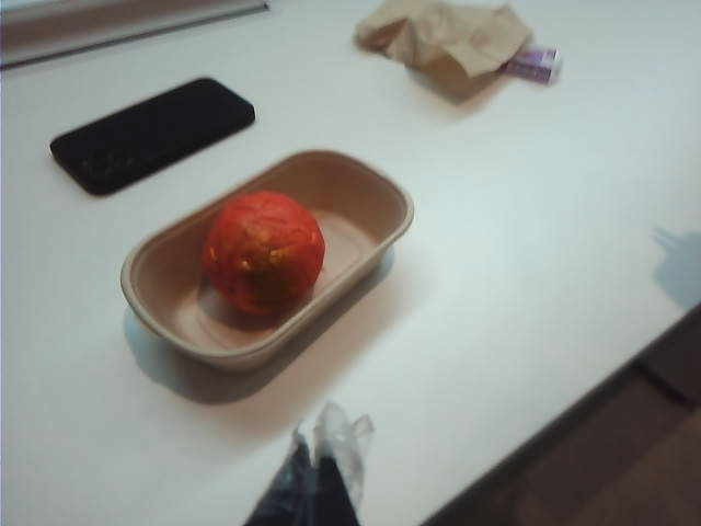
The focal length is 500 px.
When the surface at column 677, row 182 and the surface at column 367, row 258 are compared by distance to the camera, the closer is the surface at column 367, row 258.
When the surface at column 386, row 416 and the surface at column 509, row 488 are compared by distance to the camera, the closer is the surface at column 386, row 416.
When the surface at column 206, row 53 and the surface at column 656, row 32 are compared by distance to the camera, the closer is the surface at column 206, row 53.
